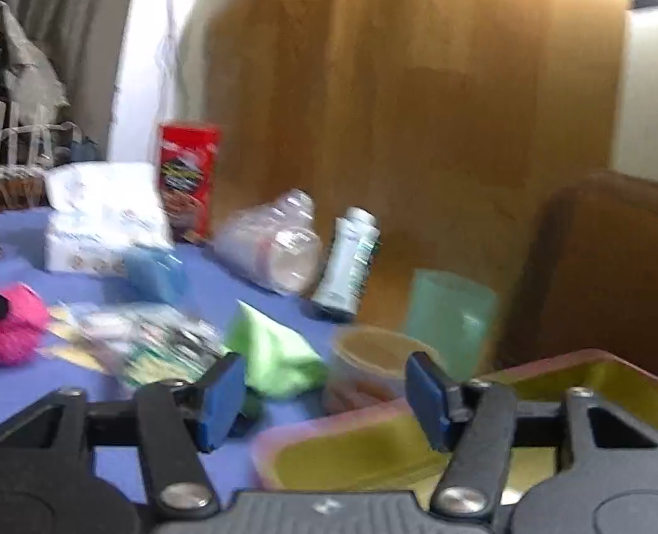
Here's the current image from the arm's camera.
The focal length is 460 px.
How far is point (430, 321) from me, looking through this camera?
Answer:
40.5 cm
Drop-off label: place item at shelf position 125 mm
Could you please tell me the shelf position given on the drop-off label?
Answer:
125 mm
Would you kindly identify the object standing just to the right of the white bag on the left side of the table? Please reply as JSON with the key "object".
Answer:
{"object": "red canister"}
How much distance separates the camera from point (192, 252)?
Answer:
70.0 cm
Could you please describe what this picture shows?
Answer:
A two-fingered gripper faces a blue-covered table cluttered with containers, packaging, a green cloth and a yellowish tray with a pink rim, in front of a brown wooden surface.
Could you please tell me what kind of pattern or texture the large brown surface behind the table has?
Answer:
Wood-like grain
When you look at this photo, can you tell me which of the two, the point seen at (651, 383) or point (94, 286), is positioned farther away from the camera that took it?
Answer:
point (94, 286)
